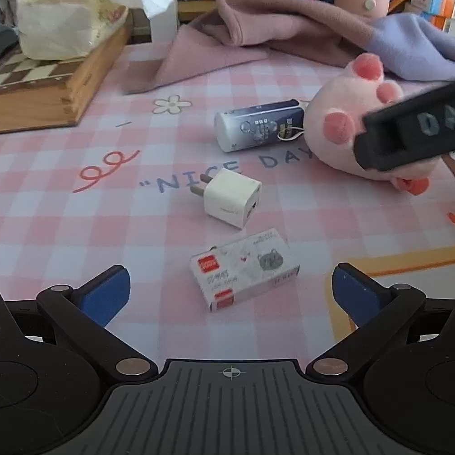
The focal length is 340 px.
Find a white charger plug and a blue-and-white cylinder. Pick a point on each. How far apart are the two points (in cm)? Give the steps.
White charger plug: pixel (232, 203), depth ~ 20.7 cm
Blue-and-white cylinder: pixel (259, 130), depth ~ 26.1 cm
Offset in the image plane ~ 5.8 cm
Depth offset = 26.1 - 20.7 = 5.4 cm
Total distance = sqrt(offset in the image plane**2 + depth offset**2) = sqrt(5.8**2 + 5.4**2) = 7.9 cm
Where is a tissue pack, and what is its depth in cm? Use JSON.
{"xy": [66, 20], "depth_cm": 26.8}
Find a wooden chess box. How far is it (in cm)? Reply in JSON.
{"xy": [39, 92], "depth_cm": 27.0}
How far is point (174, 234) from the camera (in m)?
0.21
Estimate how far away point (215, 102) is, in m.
0.33
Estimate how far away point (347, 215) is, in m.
0.23
